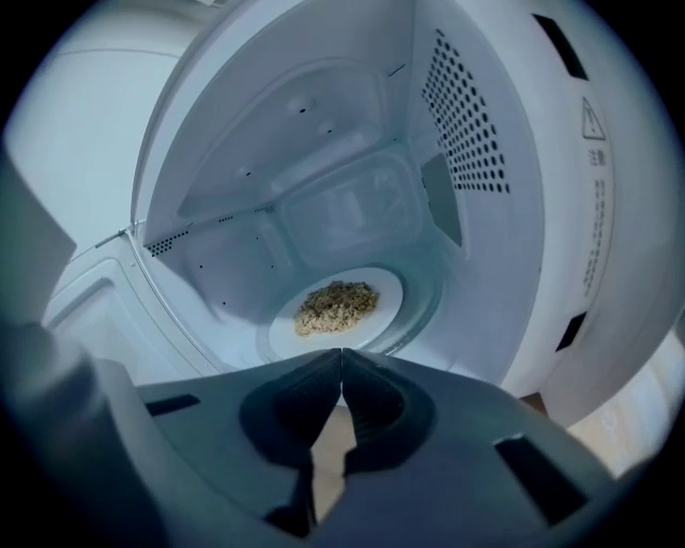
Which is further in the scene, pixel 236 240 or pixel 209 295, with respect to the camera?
pixel 236 240

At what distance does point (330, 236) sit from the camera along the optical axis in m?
0.324

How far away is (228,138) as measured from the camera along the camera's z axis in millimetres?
95

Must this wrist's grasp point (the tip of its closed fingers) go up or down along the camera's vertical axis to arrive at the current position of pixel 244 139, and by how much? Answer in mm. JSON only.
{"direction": "up", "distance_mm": 174}

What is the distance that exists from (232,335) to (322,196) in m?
0.277

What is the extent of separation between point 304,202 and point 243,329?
0.250m

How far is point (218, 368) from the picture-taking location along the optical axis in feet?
0.535

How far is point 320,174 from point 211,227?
7.65 inches

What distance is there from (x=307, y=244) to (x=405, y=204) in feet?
0.693

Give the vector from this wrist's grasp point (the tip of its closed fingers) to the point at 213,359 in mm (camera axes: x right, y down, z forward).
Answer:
(-160, 60, 55)

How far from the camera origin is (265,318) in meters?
0.235

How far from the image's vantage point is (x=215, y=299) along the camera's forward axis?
18.4cm

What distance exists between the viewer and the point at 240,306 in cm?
21.8

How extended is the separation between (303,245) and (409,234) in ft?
0.721

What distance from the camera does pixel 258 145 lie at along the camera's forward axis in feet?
0.420

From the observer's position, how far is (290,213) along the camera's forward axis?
32.0 cm

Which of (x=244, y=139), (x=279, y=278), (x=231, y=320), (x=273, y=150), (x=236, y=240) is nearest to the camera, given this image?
(x=244, y=139)

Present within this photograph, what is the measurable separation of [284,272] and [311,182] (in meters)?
0.188

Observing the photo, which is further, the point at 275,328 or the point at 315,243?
the point at 315,243

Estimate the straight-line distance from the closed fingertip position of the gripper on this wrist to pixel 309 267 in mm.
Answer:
271

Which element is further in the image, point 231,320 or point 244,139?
point 231,320

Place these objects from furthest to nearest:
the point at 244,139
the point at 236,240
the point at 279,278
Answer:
the point at 279,278, the point at 236,240, the point at 244,139

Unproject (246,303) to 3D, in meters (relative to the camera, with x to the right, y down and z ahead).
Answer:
(-0.151, 0.049, 0.230)

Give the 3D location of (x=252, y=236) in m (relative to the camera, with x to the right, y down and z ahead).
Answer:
(-0.166, -0.067, 0.271)

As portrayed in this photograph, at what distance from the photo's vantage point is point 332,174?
0.258 metres

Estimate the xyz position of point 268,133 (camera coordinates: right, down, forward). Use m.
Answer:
(-0.071, -0.132, 0.117)
